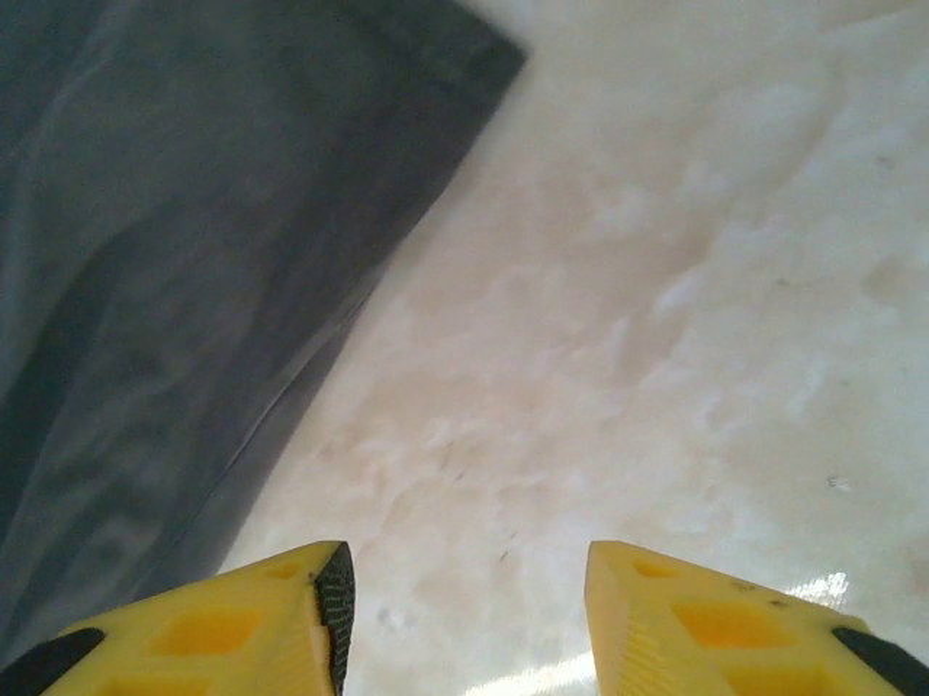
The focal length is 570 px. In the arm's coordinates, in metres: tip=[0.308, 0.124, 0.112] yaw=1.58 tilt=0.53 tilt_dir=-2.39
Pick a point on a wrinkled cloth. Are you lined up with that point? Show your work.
Wrinkled cloth: at (221, 167)
Going straight down, the gripper lands at: (578, 445)
Offset right in the image ≈ -0.136 m
Offset up in the image ≈ 0.099 m
Image right, in the arm's axes = (cos(yaw), sin(yaw)) = (cos(1.58), sin(1.58)) = (-0.009, 1.000)
Image up, in the arm's axes = (-sin(yaw), cos(yaw)) = (-1.000, -0.009)
Move = offset right · image right + offset up · image up = -0.136 · (-0.009, 1.000) + 0.099 · (-1.000, -0.009) = (-0.098, -0.137) m
New position = tip + move = (0.308, 0.124) + (-0.098, -0.137) = (0.210, -0.013) m
Length of the move = √((-0.098)² + (-0.137)²) = 0.168 m
Lined up (within 0.02 m)? 0.168 ≥ 0.02, so no
